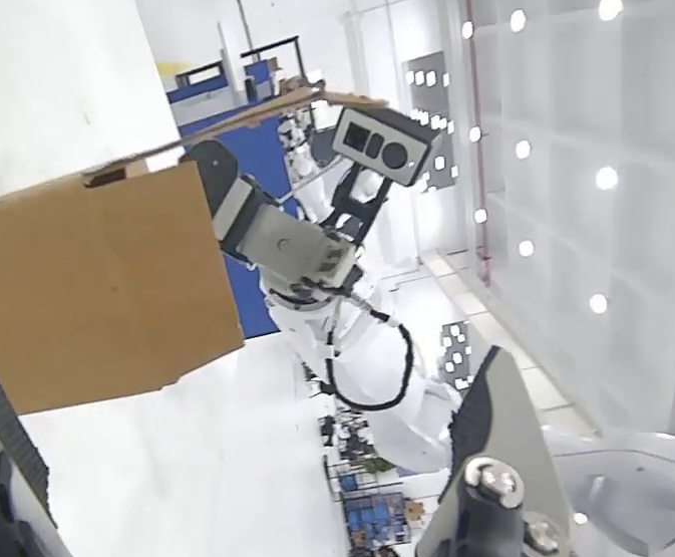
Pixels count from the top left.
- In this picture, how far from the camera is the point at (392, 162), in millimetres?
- 347 mm
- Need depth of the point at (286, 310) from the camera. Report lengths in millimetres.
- 359 mm
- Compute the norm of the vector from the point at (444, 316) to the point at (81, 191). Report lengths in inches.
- 307.1 in
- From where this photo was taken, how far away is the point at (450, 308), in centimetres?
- 776.8 cm
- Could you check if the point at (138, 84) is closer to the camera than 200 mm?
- no
